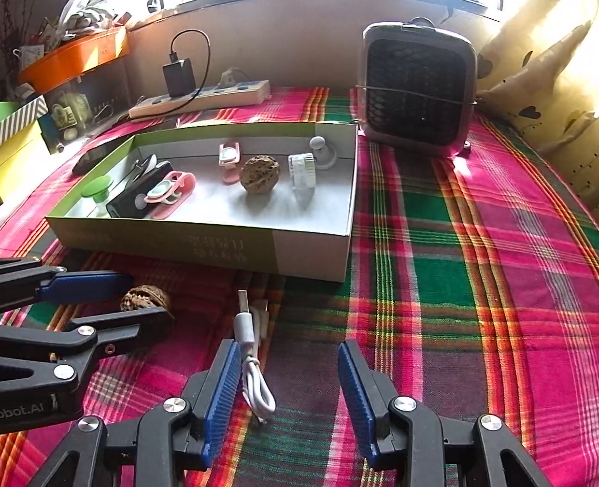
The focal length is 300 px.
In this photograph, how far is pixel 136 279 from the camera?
17.3 centimetres

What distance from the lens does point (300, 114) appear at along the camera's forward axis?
0.377 metres

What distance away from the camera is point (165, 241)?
6.56 inches

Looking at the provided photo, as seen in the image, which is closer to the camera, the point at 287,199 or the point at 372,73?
the point at 287,199

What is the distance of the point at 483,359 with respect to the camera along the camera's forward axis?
0.123 meters

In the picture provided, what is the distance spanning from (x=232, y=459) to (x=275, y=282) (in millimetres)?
97

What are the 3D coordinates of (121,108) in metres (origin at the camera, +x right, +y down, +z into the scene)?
(-0.414, -0.333, 0.562)

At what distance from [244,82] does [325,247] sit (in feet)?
1.425

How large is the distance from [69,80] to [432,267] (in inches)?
27.03

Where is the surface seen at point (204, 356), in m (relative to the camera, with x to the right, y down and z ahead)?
(-0.047, 0.055, 0.134)

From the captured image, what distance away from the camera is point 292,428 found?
0.108m

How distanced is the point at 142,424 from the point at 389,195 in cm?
21.9

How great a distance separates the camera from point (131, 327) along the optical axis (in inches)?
4.43

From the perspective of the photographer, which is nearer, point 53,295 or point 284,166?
point 53,295

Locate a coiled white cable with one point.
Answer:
(255, 360)

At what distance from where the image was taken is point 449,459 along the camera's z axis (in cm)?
5.8

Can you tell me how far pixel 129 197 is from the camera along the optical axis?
20.2cm

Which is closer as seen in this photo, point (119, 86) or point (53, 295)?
point (53, 295)
